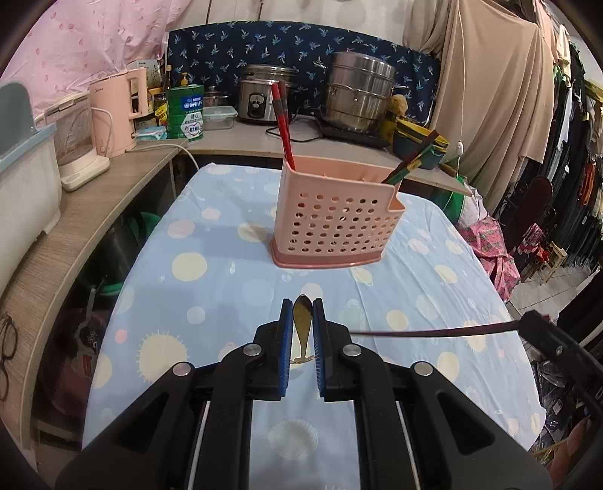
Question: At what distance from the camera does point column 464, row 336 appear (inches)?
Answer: It's 11.1in away.

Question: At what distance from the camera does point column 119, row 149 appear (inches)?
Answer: It's 18.1in away.

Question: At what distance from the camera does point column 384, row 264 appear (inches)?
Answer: It's 14.8in away.

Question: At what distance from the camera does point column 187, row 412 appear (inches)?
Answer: It's 2.1in away.

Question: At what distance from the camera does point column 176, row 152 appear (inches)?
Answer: It's 20.8in away.

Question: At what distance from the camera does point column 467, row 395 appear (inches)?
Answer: It's 8.1in away.

